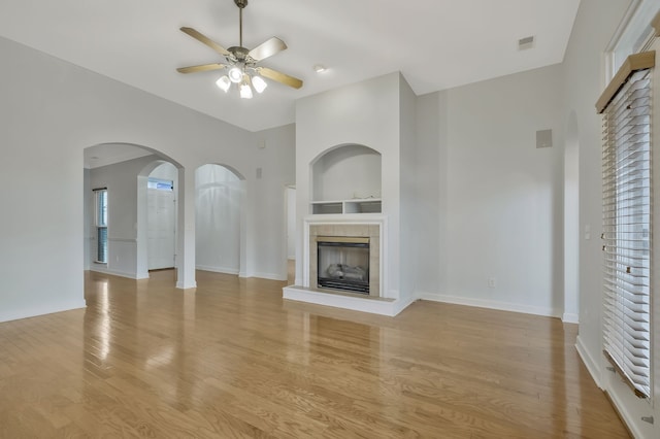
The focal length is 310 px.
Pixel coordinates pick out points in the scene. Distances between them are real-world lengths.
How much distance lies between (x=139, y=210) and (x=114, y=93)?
310 cm

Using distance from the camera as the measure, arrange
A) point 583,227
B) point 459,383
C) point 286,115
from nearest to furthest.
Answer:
point 459,383 < point 583,227 < point 286,115

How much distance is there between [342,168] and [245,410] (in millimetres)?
4047

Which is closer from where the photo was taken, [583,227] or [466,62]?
[583,227]

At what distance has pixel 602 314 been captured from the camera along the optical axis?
223 cm

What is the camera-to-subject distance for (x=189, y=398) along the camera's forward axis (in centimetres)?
210

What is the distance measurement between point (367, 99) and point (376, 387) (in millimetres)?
3818

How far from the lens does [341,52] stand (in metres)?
3.91

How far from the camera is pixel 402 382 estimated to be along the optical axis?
7.63 feet

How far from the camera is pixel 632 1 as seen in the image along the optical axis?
69.2 inches

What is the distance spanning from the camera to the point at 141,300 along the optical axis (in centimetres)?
488

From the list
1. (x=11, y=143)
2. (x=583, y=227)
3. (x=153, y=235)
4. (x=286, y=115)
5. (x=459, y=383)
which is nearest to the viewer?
(x=459, y=383)

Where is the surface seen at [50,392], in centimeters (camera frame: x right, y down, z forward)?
(-198, 122, 219)

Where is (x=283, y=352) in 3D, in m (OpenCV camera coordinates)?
(-0.43, 1.24, 2.86)

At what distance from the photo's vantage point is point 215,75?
4.57 meters

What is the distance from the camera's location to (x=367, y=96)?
4.58m

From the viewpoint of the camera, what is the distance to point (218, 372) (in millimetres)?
2473

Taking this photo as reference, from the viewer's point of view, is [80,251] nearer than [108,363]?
No

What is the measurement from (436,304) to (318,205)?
8.16 feet

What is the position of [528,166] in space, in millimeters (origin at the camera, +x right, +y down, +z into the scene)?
(2734, -731, 4254)

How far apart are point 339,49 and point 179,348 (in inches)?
150

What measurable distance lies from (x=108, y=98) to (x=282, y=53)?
9.35ft

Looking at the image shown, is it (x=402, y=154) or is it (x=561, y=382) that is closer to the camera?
(x=561, y=382)
